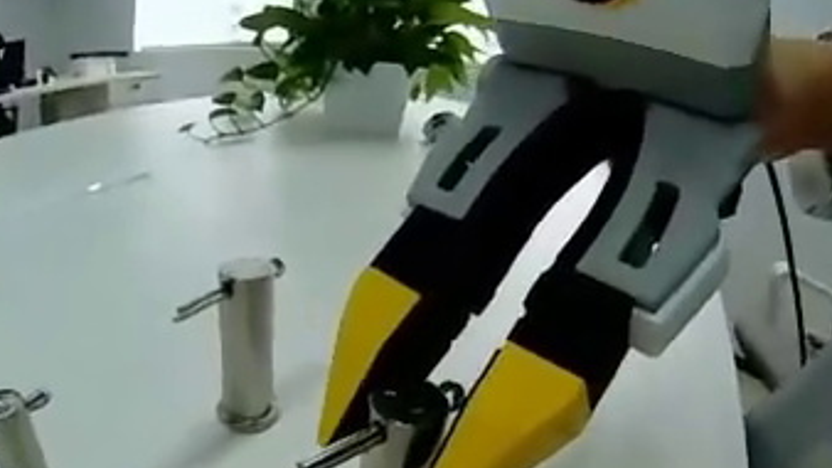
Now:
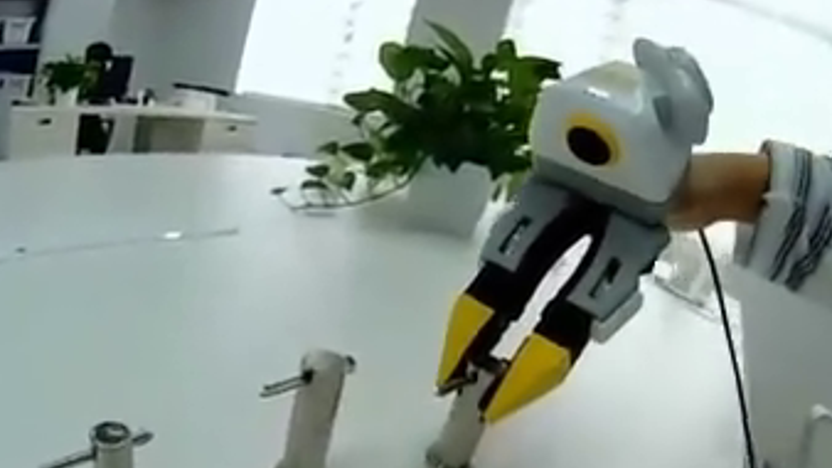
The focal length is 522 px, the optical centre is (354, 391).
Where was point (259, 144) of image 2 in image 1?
[165, 93]
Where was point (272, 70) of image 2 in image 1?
[167, 21]
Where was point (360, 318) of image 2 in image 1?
[292, 229]
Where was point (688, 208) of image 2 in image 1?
moved
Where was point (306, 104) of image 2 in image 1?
[208, 47]
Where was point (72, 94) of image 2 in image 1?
out of view
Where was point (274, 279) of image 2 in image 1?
[193, 211]
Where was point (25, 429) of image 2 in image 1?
out of view
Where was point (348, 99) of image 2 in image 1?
[245, 24]
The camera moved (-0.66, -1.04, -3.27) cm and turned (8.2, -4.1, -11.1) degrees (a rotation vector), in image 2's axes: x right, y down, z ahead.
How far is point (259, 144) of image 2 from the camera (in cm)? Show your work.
Match in image 1: (165, 93)
Lens distortion: too large to triangulate
Estimated depth ≈ 348.0 cm
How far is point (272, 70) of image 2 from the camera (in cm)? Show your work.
Match in image 1: (167, 21)
Lens distortion: too large to triangulate
Estimated depth ≈ 330.4 cm
